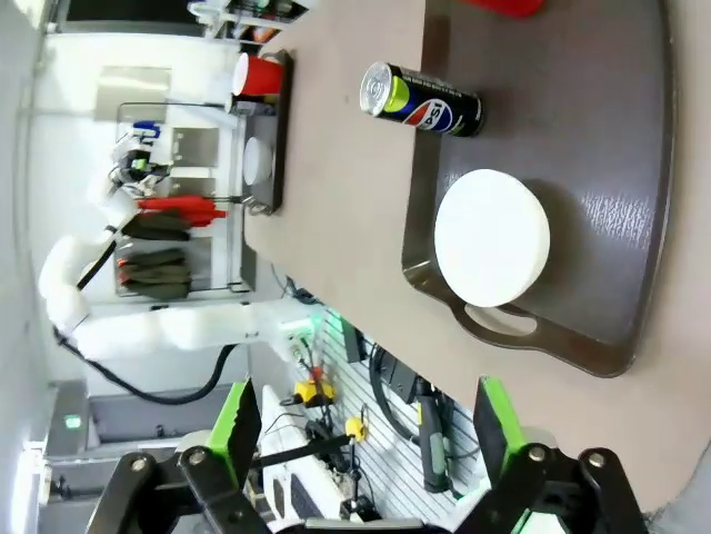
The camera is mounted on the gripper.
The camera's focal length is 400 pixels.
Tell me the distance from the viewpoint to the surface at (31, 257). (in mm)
3135
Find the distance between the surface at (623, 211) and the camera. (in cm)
25.8
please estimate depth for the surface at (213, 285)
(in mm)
4249
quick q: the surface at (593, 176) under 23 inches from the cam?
yep
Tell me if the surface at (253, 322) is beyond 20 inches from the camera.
yep
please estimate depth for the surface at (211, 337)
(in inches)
39.4
